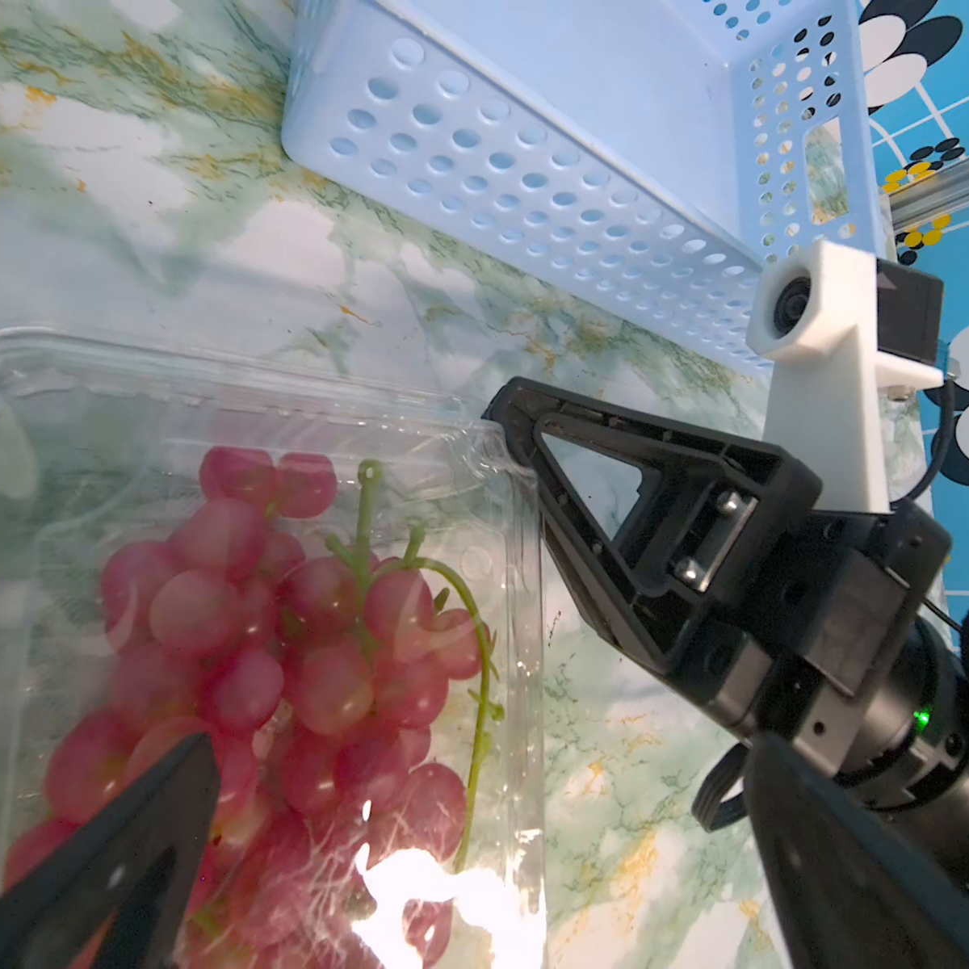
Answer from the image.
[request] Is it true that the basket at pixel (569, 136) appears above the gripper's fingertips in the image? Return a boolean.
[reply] true
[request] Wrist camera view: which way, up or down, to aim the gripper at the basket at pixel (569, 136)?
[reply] up
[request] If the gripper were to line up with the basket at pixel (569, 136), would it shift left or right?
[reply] right
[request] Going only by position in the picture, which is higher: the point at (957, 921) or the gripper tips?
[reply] the gripper tips
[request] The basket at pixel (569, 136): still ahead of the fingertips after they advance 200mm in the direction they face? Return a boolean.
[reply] false
